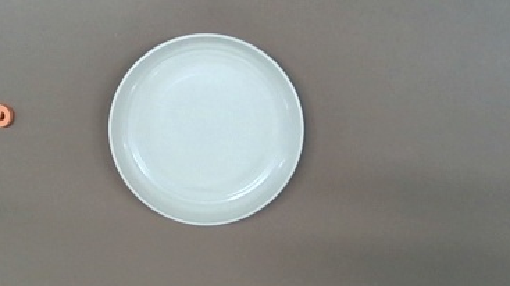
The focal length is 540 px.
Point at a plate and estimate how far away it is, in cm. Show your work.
Position in the image: (204, 120)
Edges: (109, 129), (303, 129)
Apparent size = 303 - 109 = 194 px
Physical size: about 19.9 cm
Distance = focal length * physical size / apparent size = 540 * 19.9 / 194 = 55.4 cm
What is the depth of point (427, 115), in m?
0.554
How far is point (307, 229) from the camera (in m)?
0.586
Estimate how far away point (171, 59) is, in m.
0.548
